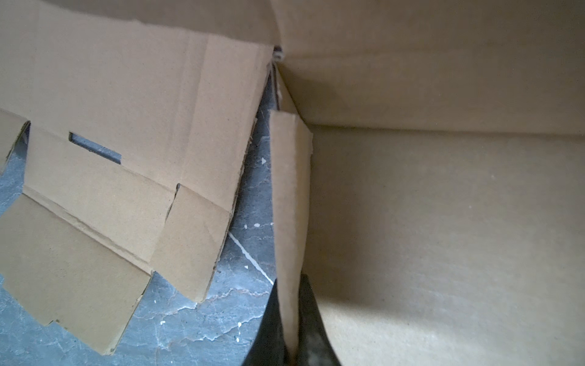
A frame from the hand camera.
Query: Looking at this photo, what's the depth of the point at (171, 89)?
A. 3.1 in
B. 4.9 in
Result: B.
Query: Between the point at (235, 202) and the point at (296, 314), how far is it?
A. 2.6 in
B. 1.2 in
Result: A.
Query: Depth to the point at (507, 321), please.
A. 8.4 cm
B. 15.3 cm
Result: A.
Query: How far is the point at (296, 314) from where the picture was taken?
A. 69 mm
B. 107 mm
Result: A.
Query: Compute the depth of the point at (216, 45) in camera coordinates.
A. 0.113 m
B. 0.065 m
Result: A.
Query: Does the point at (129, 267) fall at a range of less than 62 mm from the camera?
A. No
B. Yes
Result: A.
